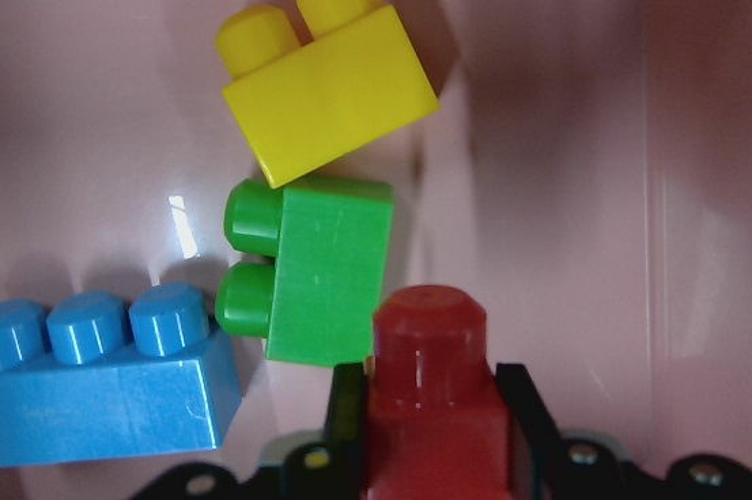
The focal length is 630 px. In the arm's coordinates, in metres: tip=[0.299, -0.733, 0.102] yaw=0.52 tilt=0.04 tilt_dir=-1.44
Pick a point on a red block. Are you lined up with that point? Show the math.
Red block: pixel (439, 438)
Going straight down, the gripper lands at: (430, 402)
Error right in the picture: about 0.001 m
Error up in the picture: about 0.004 m
Picture right, in the arm's axes = (cos(yaw), sin(yaw)) = (cos(0.52), sin(0.52)) = (0.868, 0.497)
Picture up, in the arm's axes = (-sin(yaw), cos(yaw)) = (-0.497, 0.868)
Move = error right * picture right + error up * picture up = 0.001 * (0.868, 0.497) + 0.004 * (-0.497, 0.868) = (-0.001, 0.004) m
Target = tip + move = (0.299, -0.733) + (-0.001, 0.004) = (0.298, -0.729) m
Distance to move = sqrt((-0.001)^2 + 0.004^2) = 0.004 m
Lined up (within 0.02 m)? 0.004 < 0.02, so yes
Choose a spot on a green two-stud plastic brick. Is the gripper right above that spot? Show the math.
Green two-stud plastic brick: pixel (324, 227)
Going straight down, the gripper lands at: (430, 402)
Error right in the picture: about -0.033 m
Error up in the picture: about 0.034 m
Picture right, in the arm's axes = (cos(yaw), sin(yaw)) = (cos(0.52), sin(0.52)) = (0.868, 0.497)
Picture up, in the arm's axes = (-sin(yaw), cos(yaw)) = (-0.497, 0.868)
Move = error right * picture right + error up * picture up = -0.033 * (0.868, 0.497) + 0.034 * (-0.497, 0.868) = (-0.046, 0.013) m
Target = tip + move = (0.299, -0.733) + (-0.046, 0.013) = (0.253, -0.720) m
Distance to move = sqrt((-0.046)^2 + 0.013^2) = 0.048 m
Lined up (within 0.02 m)? 0.048 >= 0.02, so no
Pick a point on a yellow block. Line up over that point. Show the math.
Yellow block: pixel (313, 102)
Going straight down, the gripper lands at: (430, 402)
Error right in the picture: about -0.034 m
Error up in the picture: about 0.076 m
Picture right, in the arm's axes = (cos(yaw), sin(yaw)) = (cos(0.52), sin(0.52)) = (0.868, 0.497)
Picture up, in the arm's axes = (-sin(yaw), cos(yaw)) = (-0.497, 0.868)
Move = error right * picture right + error up * picture up = -0.034 * (0.868, 0.497) + 0.076 * (-0.497, 0.868) = (-0.067, 0.049) m
Target = tip + move = (0.299, -0.733) + (-0.067, 0.049) = (0.232, -0.684) m
Distance to move = sqrt((-0.067)^2 + 0.049^2) = 0.083 m
Lined up before the move (within 0.02 m)? 0.083 >= 0.02, so no
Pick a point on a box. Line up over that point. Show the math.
Box: pixel (605, 4)
Going straight down, the gripper lands at: (430, 402)
Error right in the picture: about 0.068 m
Error up in the picture: about 0.107 m
Picture right, in the arm's axes = (cos(yaw), sin(yaw)) = (cos(0.52), sin(0.52)) = (0.868, 0.497)
Picture up, in the arm's axes = (-sin(yaw), cos(yaw)) = (-0.497, 0.868)
Move = error right * picture right + error up * picture up = 0.068 * (0.868, 0.497) + 0.107 * (-0.497, 0.868) = (0.006, 0.127) m
Target = tip + move = (0.299, -0.733) + (0.006, 0.127) = (0.305, -0.606) m
Distance to move = sqrt(0.006^2 + 0.127^2) = 0.127 m
Lined up before the move (within 0.02 m)? 0.127 >= 0.02, so no
